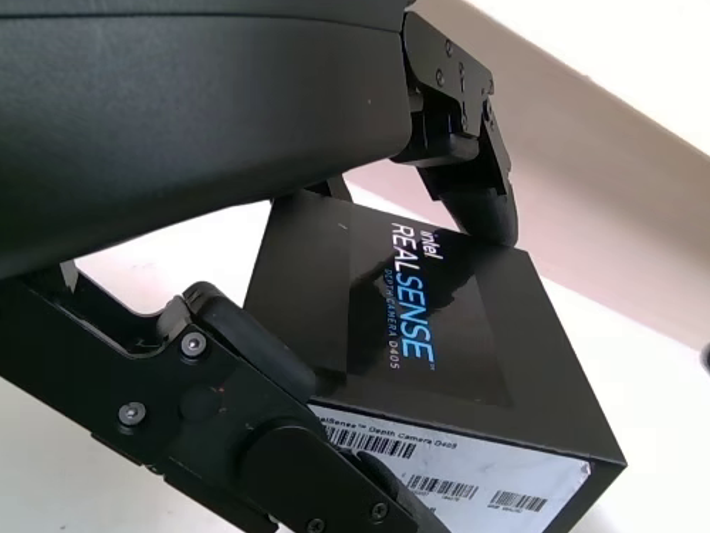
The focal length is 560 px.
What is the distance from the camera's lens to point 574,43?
1.576ft

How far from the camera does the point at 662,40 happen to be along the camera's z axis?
486mm

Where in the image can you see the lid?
[433, 383]

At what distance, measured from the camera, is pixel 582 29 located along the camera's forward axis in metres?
0.474

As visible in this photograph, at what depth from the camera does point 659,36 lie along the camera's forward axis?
0.484m
